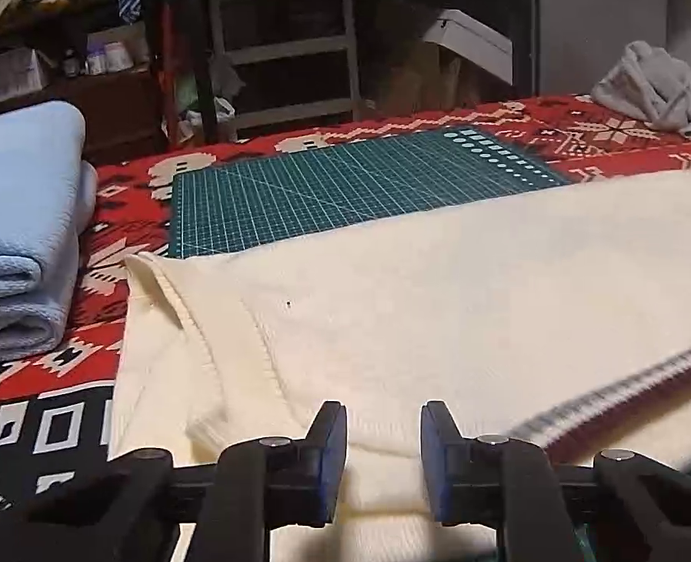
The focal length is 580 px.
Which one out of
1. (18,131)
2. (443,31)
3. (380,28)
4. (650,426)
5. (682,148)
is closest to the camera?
(650,426)

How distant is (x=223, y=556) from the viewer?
2.59 inches

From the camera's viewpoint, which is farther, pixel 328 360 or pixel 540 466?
pixel 328 360

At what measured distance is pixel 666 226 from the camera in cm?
29.3

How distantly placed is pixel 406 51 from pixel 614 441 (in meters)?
1.655

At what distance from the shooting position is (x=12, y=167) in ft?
1.121

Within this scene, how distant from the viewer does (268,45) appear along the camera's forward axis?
1687 millimetres

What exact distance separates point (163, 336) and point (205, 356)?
0.139 feet

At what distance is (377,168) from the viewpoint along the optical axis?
46.9cm

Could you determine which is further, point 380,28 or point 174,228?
point 380,28

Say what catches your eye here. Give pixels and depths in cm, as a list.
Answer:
- crumpled grey garment (665,93): 52.4 cm
- green cutting mat (349,185): 44.0 cm
- cream knit sweater (465,286): 26.2 cm

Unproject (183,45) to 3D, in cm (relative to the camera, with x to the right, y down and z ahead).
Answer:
(-45.5, -64.6, 144.4)

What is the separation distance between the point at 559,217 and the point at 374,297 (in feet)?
0.417

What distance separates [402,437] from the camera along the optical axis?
0.186 meters

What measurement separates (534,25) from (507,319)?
1518 mm

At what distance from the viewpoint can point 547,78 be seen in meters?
1.544

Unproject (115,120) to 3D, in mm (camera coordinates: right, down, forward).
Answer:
(-661, -453, 1496)

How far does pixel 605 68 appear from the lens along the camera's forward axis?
1.561 m
